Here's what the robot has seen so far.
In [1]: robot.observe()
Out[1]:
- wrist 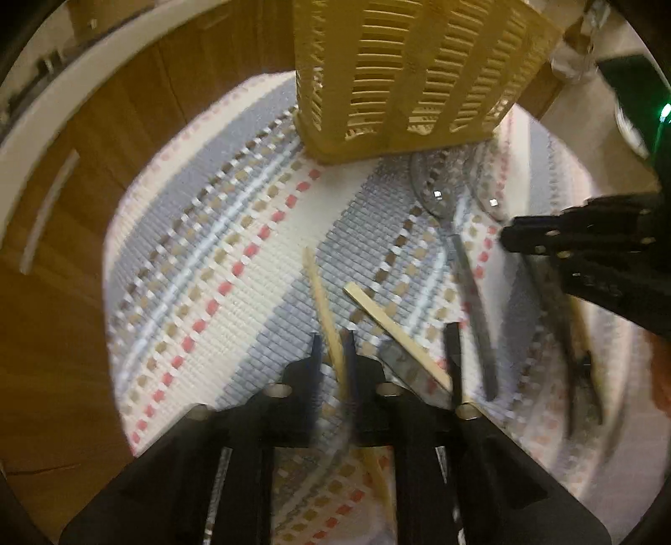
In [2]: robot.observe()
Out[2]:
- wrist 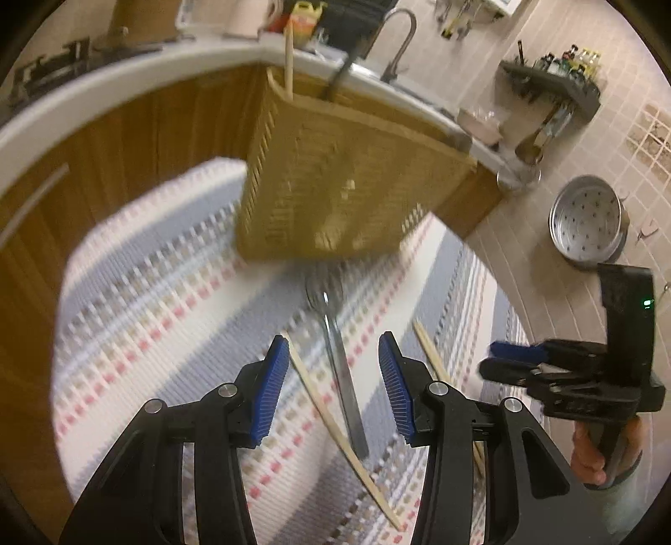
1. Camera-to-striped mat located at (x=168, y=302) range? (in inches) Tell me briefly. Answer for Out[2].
Somewhere near 6.7 inches.
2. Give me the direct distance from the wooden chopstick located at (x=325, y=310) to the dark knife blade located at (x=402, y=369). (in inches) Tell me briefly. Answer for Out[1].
Around 2.1 inches.
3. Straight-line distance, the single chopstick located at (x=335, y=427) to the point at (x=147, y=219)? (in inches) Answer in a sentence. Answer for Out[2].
My estimate is 9.8 inches.
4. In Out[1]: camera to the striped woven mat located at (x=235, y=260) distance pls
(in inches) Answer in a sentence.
It's about 5.5 inches away.
